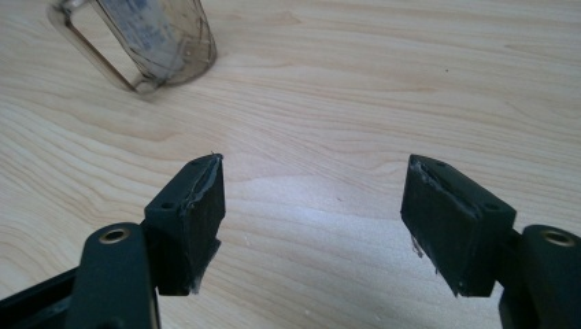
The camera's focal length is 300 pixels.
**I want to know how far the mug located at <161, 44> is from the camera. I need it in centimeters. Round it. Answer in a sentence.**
It's about 23cm away.

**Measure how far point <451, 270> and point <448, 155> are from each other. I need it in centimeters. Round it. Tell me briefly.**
12cm

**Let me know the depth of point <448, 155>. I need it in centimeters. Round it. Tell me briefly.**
Looks like 18cm.

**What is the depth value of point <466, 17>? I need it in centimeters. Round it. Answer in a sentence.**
The depth is 25cm.

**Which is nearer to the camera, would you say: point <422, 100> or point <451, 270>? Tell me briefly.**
Closer: point <451, 270>

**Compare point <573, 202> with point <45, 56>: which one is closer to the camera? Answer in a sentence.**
Point <573, 202> is the nearer one.

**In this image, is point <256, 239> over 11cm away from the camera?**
yes

